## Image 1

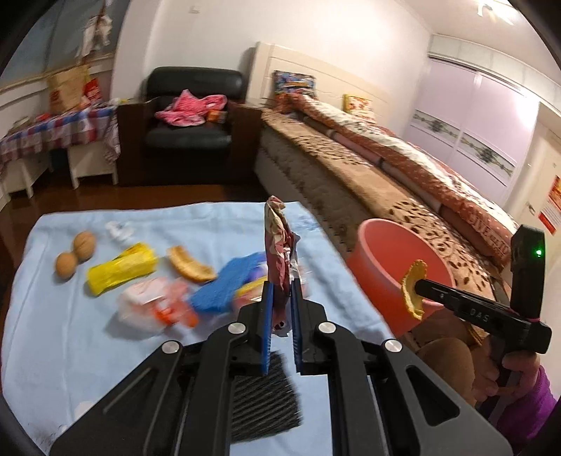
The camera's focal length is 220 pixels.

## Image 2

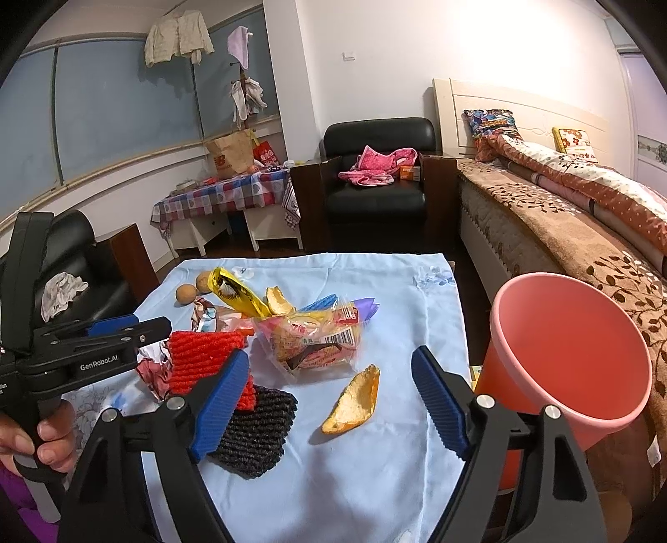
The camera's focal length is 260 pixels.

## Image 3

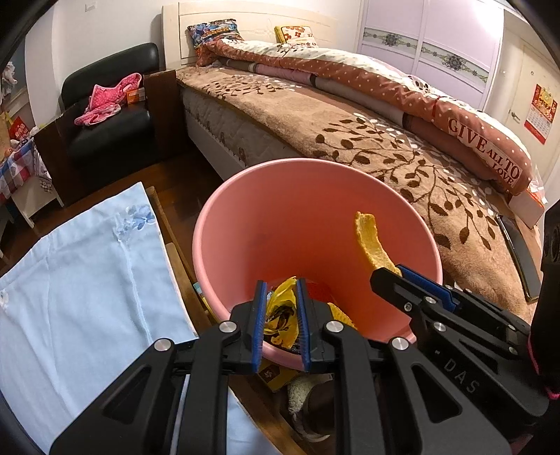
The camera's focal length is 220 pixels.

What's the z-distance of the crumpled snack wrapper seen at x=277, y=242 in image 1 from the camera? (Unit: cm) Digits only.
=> 12
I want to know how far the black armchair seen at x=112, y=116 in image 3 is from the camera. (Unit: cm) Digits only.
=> 80
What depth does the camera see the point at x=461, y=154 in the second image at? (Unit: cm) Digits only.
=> 147
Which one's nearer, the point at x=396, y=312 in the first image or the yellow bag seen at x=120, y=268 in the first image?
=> yellow bag seen at x=120, y=268 in the first image
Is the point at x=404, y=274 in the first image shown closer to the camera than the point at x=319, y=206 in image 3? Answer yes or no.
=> No
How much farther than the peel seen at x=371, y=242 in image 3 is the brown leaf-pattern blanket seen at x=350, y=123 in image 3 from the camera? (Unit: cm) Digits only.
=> 23
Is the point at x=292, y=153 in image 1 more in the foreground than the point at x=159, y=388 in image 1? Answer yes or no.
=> No
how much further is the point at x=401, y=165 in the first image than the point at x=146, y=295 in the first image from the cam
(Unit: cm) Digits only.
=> 53
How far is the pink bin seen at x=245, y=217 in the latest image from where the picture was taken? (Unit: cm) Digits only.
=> 23
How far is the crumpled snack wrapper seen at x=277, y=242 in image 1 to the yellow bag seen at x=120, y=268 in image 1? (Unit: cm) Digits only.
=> 19
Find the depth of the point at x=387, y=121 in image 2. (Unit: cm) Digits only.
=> 151
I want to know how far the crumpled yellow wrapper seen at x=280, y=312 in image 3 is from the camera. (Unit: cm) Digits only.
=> 12
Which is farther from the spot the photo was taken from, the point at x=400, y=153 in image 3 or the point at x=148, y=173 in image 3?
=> point at x=148, y=173 in image 3
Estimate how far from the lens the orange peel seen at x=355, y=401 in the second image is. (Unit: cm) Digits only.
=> 20
